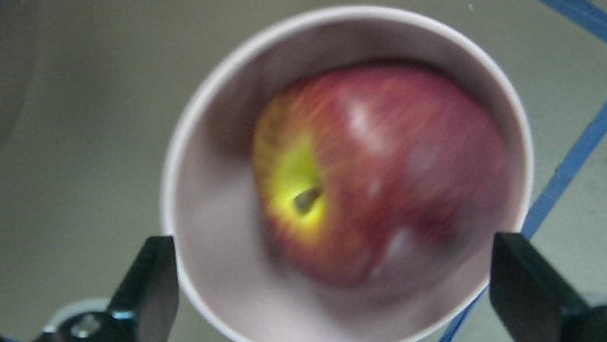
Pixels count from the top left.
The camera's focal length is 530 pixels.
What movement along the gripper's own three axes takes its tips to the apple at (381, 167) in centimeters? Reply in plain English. To get to the apple at (381, 167): 1.4 centimetres to the right, 2.7 centimetres up and 0.0 centimetres back.
